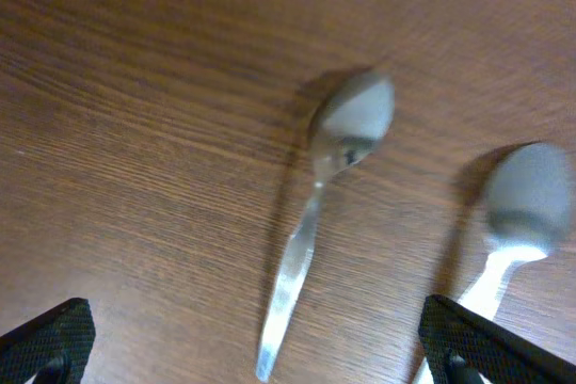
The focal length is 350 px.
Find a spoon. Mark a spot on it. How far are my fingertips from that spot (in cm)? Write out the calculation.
Where the fingertips would meet: pixel (256, 315), depth: about 9.5 cm
Spoon: pixel (529, 188), depth: about 12.8 cm
Ahead = object depth - fingertip depth = 12.8 - 9.5 = 3.3 cm
Right of the fingertips: about 10.2 cm
Down from the fingertips: about -3.5 cm
Straight-line distance = sqrt(ahead^2 + right^2 + down^2) = sqrt(3.3^2 + 10.2^2 + (-3.5)^2) = 11.3 cm
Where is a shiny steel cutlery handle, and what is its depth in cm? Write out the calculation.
Location: (294, 265)
Edges: (276, 277), (301, 285)
Size in the image = sqrt((301 - 276)^2 + (285 - 277)^2) = 26 px
Actual size: about 1.2 cm
Depth = focal length * actual size / size in the image = 350 * 1.2 / 26 = 16.2 cm
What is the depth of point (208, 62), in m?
0.138
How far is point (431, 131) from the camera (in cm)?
13.4
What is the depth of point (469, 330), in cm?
7.4
